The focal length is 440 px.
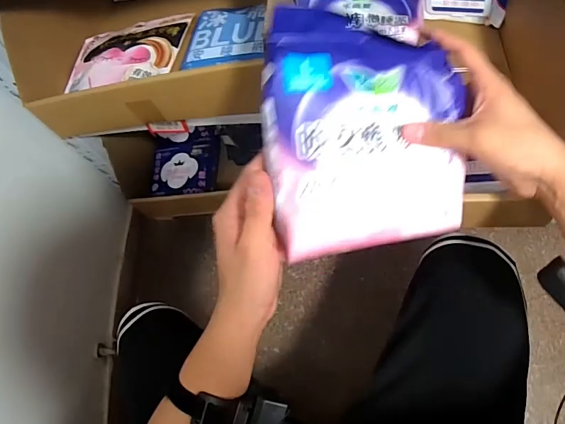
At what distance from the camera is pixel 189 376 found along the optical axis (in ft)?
1.161

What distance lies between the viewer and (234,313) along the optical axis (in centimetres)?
34.2

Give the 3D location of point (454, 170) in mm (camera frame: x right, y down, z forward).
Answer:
(140, -37, 341)

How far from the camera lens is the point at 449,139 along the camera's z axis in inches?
12.20

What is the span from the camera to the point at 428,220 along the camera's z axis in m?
0.350

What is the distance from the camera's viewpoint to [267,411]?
1.180 feet

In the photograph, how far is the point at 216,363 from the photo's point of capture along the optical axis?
0.352 meters

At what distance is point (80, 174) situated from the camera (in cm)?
83.0

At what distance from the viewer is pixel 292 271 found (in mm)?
1021

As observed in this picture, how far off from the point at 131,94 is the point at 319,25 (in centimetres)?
33.8

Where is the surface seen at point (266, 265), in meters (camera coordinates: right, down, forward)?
(-0.012, 0.041, 0.336)

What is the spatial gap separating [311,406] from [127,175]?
619mm

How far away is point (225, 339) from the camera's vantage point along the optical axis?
1.142 feet

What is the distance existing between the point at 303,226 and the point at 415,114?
4.89 inches

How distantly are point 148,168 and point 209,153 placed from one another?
150mm

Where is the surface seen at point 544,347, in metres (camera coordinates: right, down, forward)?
(0.604, 0.305, 0.846)
